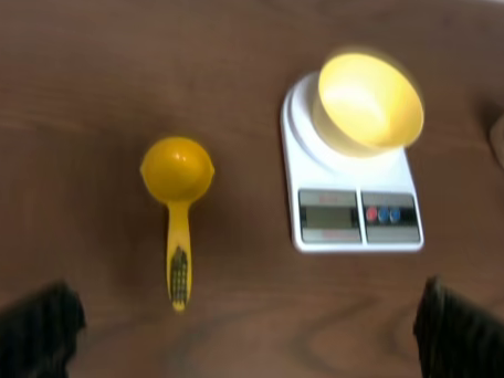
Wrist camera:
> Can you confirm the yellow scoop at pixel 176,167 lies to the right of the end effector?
No
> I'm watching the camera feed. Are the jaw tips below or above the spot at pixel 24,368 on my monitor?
Above
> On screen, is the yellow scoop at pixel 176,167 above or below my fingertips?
Above
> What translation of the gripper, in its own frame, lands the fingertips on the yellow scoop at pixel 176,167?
72 mm left, 69 mm down, 245 mm forward
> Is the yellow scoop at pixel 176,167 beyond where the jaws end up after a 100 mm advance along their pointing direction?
Yes
